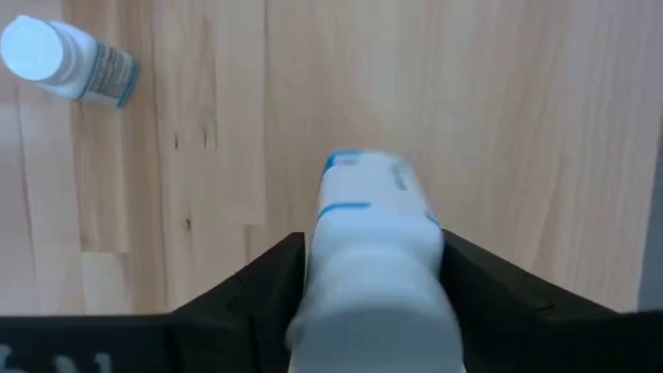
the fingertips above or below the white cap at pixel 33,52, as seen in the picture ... below
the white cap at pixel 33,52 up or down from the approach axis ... up
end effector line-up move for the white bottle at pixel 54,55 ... left 7.4 inches / up 2.4 inches
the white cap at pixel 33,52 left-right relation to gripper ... left
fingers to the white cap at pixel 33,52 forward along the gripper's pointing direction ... 5.2 inches
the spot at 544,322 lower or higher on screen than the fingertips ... lower
